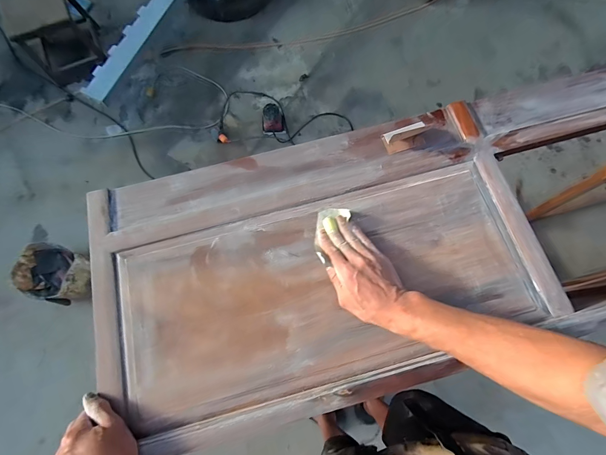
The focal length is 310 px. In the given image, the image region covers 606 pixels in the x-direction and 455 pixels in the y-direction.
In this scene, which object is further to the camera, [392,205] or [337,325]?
[392,205]

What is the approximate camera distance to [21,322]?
4.379 feet

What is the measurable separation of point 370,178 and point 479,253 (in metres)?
0.205

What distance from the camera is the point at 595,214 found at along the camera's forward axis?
4.433ft

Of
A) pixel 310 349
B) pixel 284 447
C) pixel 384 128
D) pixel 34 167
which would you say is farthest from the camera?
pixel 34 167

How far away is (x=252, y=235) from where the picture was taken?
495 mm

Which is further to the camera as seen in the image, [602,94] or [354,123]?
[354,123]

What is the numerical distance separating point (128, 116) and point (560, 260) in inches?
82.20

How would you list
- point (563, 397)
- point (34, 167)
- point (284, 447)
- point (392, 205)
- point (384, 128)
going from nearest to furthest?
point (563, 397) → point (392, 205) → point (384, 128) → point (284, 447) → point (34, 167)

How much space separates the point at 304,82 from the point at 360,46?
0.366m

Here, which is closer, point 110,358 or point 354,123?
point 110,358

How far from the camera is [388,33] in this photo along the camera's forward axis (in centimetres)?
163.0

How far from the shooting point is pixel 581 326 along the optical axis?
0.422 meters

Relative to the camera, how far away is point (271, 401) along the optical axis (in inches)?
16.50

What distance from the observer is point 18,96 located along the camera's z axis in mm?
1517

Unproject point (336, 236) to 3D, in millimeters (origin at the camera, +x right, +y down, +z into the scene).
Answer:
(51, 14, 478)

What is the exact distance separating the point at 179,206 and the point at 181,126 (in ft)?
3.794

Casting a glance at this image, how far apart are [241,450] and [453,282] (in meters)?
1.064

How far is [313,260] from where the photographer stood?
0.483 metres

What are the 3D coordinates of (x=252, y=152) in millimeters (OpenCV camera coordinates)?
(-240, -357, 1490)

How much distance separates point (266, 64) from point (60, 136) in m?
1.052

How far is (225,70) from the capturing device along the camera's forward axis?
1567mm

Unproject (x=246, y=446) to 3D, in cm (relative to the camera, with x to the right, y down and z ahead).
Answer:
(-20.3, 78.7, 110.9)
